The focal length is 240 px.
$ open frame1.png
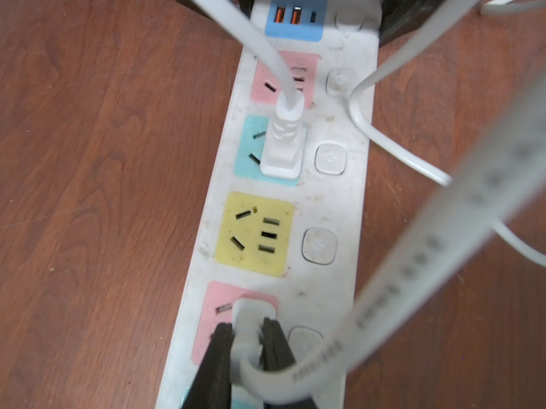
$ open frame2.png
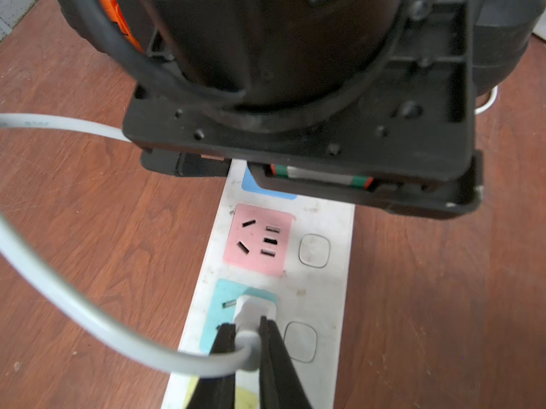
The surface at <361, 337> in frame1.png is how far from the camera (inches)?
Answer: 2.0
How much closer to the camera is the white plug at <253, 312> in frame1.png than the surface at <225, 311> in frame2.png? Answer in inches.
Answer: 0.9
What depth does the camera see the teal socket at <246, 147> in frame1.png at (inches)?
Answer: 5.1
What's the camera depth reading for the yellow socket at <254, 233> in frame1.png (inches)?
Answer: 4.6
